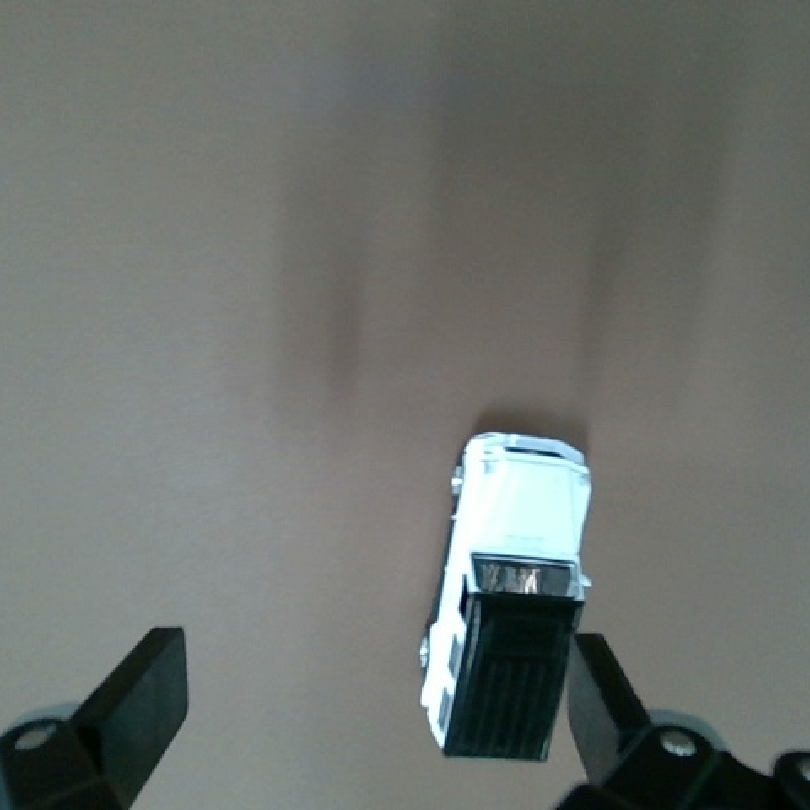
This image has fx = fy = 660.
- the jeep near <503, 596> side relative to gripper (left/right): Right.
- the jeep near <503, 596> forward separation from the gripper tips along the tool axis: 0.08 m.
